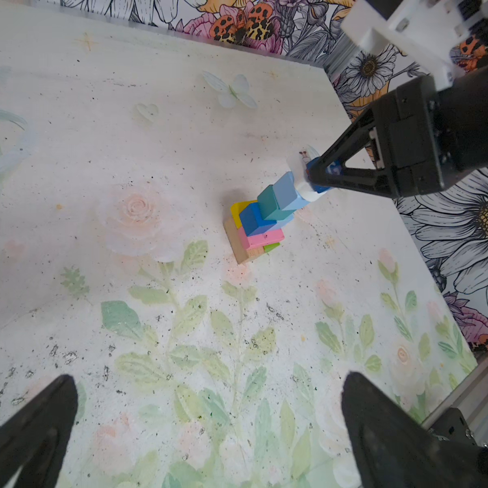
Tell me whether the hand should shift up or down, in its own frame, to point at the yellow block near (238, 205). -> down
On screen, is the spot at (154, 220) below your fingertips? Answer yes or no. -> no
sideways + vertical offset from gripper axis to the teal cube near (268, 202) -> right: 6.9 centimeters, then down: 2.3 centimeters
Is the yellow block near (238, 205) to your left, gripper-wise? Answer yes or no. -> no
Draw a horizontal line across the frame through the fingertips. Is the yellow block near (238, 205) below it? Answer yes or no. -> no
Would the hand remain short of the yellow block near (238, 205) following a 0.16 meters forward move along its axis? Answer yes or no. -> yes
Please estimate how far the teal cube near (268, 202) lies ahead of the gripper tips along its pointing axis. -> 23.7 centimeters
